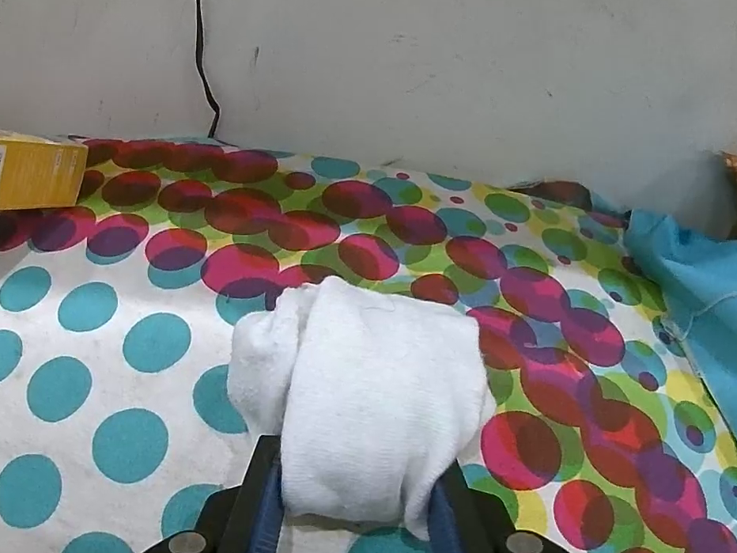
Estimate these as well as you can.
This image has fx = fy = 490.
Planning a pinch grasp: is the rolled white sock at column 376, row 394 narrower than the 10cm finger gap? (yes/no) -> yes
